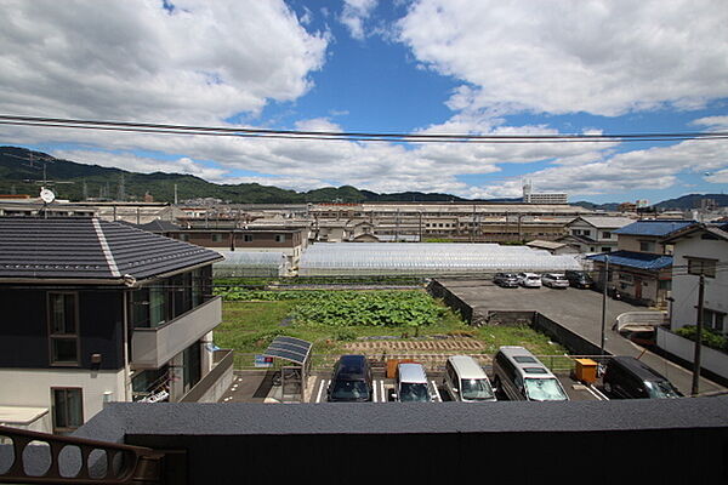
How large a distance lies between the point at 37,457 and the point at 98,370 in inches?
241

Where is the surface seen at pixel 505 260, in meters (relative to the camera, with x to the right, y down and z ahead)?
(11.95, 1.49, 31.92)

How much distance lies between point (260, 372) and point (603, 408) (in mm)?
11579

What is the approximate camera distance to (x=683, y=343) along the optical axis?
41.3 feet

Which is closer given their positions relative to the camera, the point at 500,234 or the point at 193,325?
the point at 193,325

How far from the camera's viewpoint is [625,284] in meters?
22.9

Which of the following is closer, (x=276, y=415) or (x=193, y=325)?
(x=276, y=415)

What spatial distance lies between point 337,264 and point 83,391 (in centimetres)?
2417

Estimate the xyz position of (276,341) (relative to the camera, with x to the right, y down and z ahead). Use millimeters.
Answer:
(-2583, 2904, 11086)

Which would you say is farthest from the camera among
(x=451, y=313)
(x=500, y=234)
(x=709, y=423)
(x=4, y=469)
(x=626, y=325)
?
(x=500, y=234)

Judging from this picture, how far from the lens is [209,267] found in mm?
11086

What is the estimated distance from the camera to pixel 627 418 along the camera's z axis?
6.95 ft

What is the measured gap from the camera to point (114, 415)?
2006 millimetres

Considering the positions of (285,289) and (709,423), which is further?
(285,289)

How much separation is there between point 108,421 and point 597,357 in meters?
13.8

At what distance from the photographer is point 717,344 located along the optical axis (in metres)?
11.3

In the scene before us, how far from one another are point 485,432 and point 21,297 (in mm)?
8235

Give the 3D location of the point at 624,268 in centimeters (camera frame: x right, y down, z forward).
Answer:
(1566, 157, 2272)

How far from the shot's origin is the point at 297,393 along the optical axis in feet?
33.5

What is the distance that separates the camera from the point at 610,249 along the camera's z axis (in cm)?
3531

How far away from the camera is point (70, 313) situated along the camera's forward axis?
6.82 m

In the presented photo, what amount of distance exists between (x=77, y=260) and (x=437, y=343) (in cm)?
1264

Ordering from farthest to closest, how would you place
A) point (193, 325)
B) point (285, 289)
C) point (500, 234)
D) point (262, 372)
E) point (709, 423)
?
point (500, 234) > point (285, 289) > point (262, 372) > point (193, 325) > point (709, 423)
